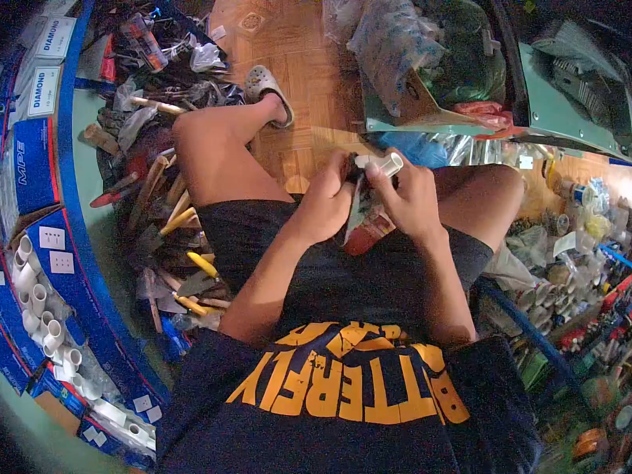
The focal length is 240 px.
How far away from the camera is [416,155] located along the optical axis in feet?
2.501

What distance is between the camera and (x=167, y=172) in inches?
26.00

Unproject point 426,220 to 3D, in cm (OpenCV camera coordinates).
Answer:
(13.7, -2.0, 28.0)

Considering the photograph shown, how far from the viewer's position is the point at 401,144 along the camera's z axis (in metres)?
0.769

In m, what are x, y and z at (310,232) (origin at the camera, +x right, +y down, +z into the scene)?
(-0.007, -0.005, 0.287)

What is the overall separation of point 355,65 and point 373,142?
1.039ft

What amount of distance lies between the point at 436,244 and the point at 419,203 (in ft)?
0.211

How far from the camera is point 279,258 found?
0.299 m

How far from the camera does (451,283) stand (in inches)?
12.51

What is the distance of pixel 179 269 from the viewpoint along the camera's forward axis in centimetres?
75.4

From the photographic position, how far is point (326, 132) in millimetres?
843

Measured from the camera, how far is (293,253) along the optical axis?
0.306m

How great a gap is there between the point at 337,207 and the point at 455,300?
0.778ft

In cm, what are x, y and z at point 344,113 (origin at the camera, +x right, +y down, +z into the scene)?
(9.8, -45.2, 80.5)

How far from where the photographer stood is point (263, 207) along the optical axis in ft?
1.280
